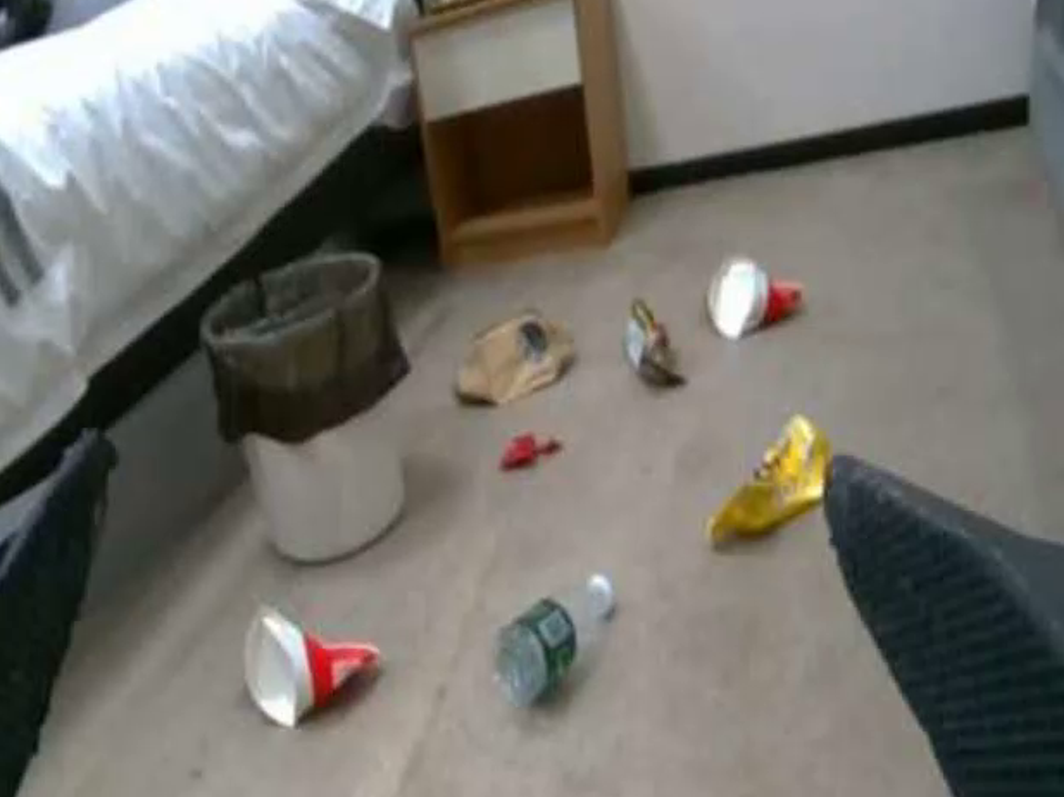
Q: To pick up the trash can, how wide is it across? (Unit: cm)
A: 22.0
